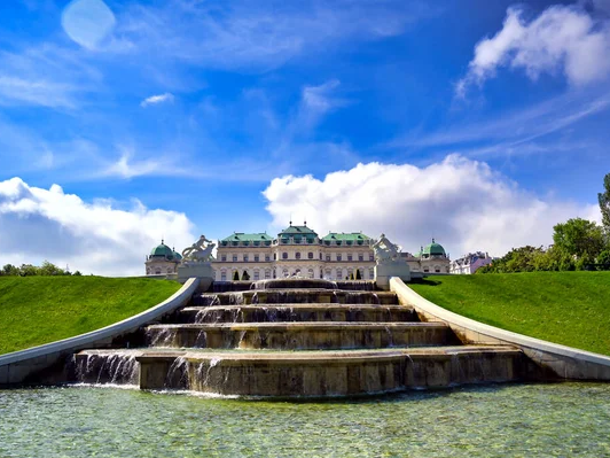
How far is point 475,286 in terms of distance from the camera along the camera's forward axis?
90.6 ft

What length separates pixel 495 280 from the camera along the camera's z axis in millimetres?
28804

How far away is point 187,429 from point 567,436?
658cm

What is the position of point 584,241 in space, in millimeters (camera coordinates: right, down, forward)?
(40204, 1839, 71480)

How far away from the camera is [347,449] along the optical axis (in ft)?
25.0

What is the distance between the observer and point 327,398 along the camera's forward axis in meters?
11.9

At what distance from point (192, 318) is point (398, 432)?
48.9ft

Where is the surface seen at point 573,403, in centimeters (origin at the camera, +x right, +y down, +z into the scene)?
(619, 401, 1142)

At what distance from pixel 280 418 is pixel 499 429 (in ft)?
13.3

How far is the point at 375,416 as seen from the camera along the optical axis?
9946 millimetres

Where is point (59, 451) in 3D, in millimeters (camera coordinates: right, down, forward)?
(-3826, 3461, 7618)

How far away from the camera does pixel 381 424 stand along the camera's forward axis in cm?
924

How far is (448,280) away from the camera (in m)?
29.6

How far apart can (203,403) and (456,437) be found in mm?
5812

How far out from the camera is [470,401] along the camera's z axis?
11.6 meters

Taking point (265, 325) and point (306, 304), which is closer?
point (265, 325)

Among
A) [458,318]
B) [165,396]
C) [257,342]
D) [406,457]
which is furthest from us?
[458,318]

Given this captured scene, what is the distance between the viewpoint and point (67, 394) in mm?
13321

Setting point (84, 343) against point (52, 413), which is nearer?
point (52, 413)

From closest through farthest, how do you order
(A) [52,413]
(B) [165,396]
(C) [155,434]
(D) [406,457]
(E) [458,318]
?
(D) [406,457]
(C) [155,434]
(A) [52,413]
(B) [165,396]
(E) [458,318]

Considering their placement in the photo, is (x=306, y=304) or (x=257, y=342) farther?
(x=306, y=304)

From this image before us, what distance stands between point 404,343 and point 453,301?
7.70 m

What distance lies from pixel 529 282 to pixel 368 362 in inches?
734
